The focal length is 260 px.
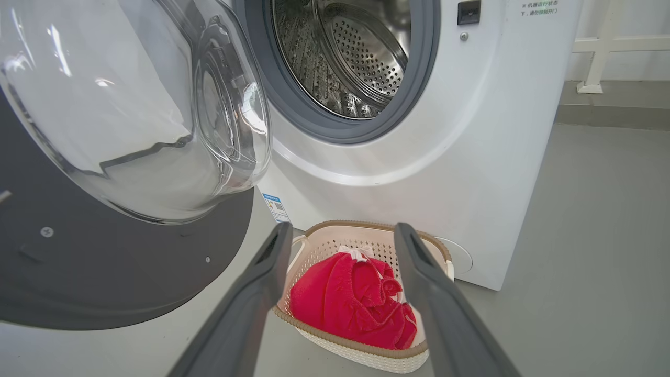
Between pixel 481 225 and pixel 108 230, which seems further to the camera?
pixel 481 225

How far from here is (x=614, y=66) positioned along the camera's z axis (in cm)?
75.3

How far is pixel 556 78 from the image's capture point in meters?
0.230

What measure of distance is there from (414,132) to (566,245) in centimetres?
40.3

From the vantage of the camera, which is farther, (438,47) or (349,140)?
(349,140)

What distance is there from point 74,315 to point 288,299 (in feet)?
0.970

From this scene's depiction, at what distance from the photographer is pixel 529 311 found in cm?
41.1

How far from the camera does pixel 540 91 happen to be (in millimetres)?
243

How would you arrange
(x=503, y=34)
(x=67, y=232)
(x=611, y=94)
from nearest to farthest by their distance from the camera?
(x=67, y=232) < (x=503, y=34) < (x=611, y=94)

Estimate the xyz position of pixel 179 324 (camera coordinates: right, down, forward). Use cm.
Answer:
(-32.9, 29.6, 53.7)

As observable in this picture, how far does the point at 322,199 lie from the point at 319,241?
3.72 inches

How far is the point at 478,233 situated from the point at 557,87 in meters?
0.229

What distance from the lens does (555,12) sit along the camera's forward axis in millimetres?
205

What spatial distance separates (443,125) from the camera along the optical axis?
33.5cm

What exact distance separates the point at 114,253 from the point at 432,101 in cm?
37.9

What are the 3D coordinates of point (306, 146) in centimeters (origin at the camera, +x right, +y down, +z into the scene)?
(-5.5, -8.0, 52.2)

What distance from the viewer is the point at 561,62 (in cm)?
22.1

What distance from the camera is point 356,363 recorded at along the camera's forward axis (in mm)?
416

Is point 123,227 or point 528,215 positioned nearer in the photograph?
point 123,227

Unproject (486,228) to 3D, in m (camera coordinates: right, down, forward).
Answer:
(0.226, 0.062, 0.378)

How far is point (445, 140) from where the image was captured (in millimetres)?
337

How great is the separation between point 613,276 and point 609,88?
68.5 centimetres

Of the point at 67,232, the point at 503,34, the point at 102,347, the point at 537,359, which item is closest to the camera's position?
the point at 67,232
